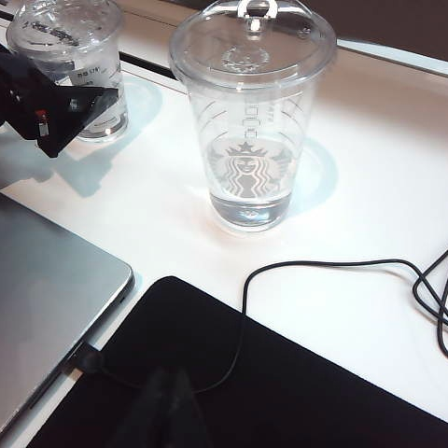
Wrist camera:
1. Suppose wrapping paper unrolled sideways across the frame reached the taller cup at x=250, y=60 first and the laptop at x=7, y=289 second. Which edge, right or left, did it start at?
Right
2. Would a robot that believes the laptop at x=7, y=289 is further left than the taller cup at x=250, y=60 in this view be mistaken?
No
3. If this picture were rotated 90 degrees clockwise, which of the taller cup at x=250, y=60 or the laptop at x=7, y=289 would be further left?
The laptop
